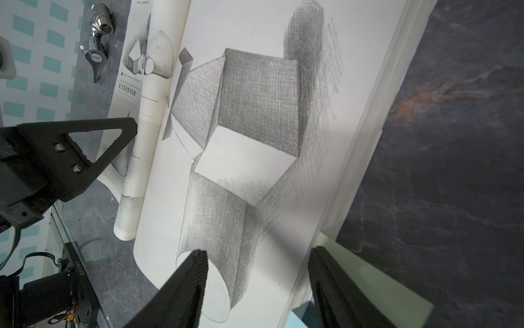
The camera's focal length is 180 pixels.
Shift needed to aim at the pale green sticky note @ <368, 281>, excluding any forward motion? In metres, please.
right by 0.059 meters / down by 0.011 meters
